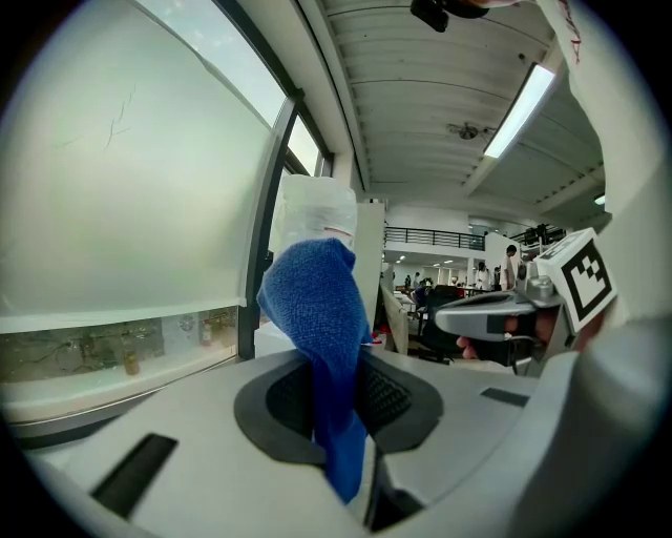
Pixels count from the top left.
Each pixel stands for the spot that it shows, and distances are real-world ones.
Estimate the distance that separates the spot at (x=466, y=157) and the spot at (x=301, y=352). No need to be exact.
About 298 cm.
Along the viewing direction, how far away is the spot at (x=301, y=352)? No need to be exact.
About 8 cm.
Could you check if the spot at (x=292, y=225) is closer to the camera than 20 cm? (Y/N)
N.
